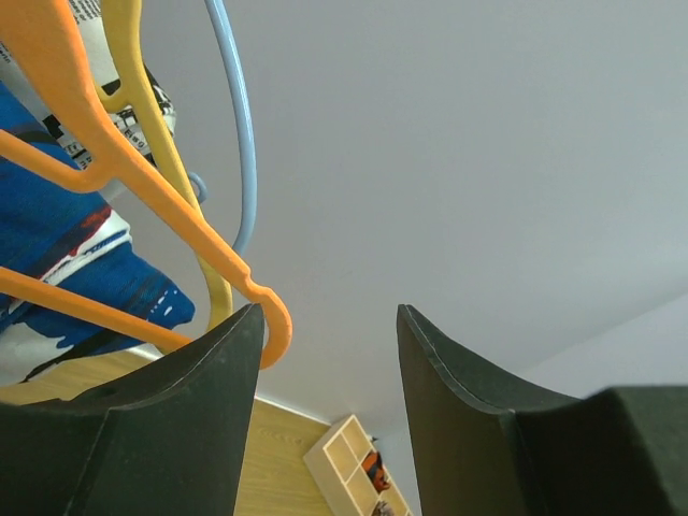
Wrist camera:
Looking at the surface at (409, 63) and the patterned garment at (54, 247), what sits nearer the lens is the patterned garment at (54, 247).
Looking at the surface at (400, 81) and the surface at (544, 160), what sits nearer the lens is the surface at (400, 81).
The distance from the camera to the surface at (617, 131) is 53cm.
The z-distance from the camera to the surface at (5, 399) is 48cm.
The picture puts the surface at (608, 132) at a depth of 53cm.
